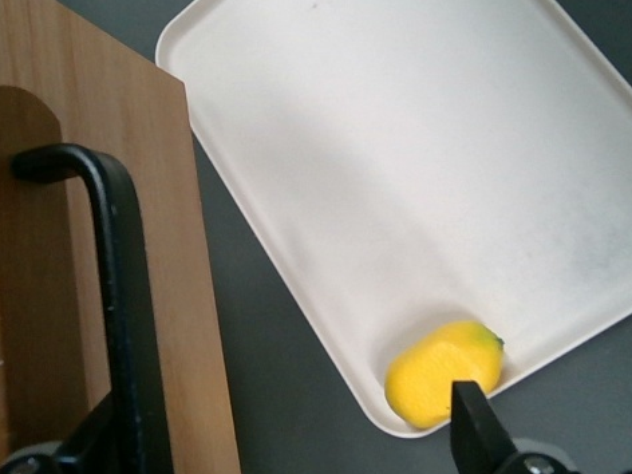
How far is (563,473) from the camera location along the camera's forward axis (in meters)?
0.094

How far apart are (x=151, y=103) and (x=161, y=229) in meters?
0.061

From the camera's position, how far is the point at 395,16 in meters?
0.380

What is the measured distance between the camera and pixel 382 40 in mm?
383

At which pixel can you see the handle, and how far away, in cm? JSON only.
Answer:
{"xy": [125, 292], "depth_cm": 12.4}

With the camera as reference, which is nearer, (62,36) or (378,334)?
(62,36)

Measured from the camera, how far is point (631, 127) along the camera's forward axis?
330 mm

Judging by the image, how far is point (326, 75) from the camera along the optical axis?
396mm

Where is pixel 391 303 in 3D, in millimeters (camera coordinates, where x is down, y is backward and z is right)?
(48, -377, 55)

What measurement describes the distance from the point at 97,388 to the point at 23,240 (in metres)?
0.050

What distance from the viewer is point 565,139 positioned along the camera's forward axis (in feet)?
1.123

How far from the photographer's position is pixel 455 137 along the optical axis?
0.365 m

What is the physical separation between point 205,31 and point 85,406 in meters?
0.356

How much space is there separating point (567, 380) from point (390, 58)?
0.258 meters

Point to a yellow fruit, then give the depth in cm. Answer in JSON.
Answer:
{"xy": [442, 372], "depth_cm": 32.4}

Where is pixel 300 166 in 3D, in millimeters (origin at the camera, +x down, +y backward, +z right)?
(-55, -401, -12)

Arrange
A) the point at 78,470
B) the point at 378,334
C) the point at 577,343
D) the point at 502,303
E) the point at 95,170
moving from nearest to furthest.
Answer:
the point at 78,470 < the point at 95,170 < the point at 577,343 < the point at 502,303 < the point at 378,334

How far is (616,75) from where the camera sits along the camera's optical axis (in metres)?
0.328

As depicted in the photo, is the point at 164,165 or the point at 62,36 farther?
the point at 164,165
